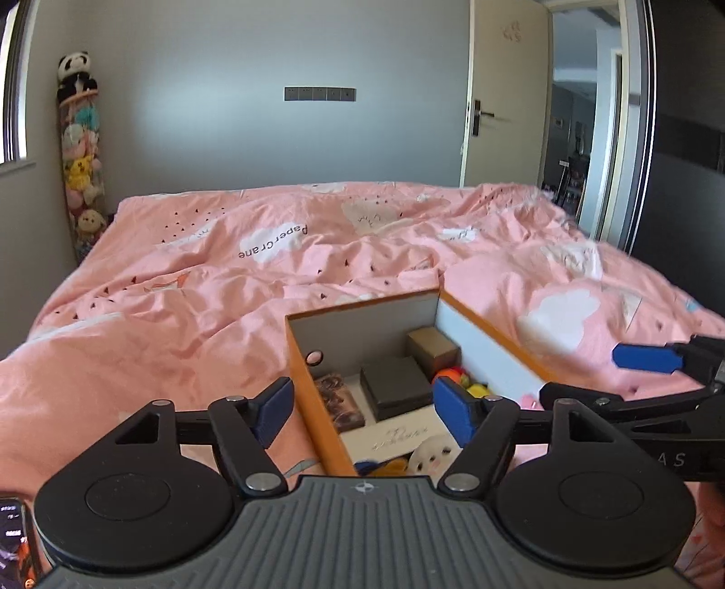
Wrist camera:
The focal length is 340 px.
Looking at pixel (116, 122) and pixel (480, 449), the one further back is pixel (116, 122).
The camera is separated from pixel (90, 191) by 4 feet.
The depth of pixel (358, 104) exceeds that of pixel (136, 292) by 4 feet.
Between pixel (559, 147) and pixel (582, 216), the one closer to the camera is pixel (582, 216).
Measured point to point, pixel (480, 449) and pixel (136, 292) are 2 feet apart.
